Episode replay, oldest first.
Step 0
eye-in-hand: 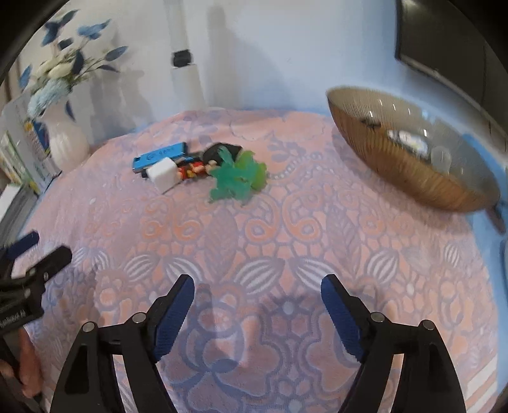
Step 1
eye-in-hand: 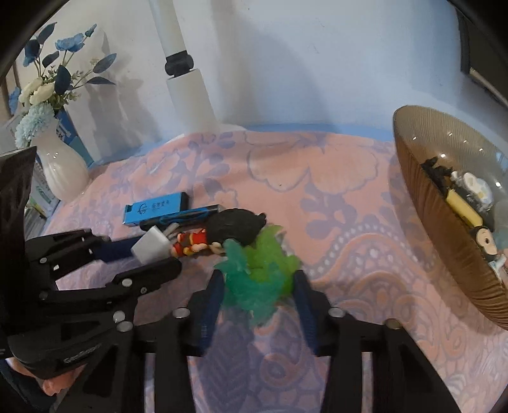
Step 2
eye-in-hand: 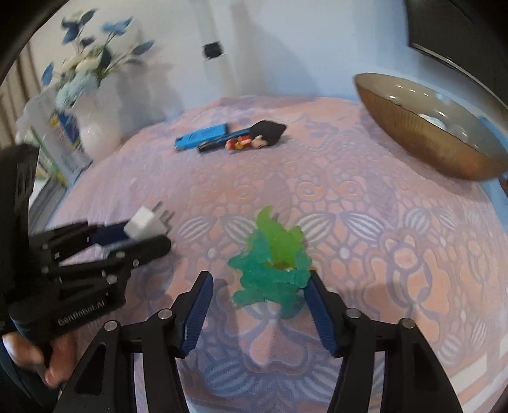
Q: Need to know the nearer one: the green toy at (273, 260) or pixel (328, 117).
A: The green toy at (273, 260)
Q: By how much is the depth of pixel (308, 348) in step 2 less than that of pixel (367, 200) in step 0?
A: 2.9 in
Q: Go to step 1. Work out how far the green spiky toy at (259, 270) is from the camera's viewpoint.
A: 4.4 in
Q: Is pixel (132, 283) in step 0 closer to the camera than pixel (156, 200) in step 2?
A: Yes
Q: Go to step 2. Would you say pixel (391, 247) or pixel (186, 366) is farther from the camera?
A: Pixel (391, 247)
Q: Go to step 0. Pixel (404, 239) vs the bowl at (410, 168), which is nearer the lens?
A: The bowl at (410, 168)
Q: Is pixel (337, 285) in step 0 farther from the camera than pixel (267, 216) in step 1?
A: No
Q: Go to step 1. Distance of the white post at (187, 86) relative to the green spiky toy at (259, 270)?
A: 8.5 in
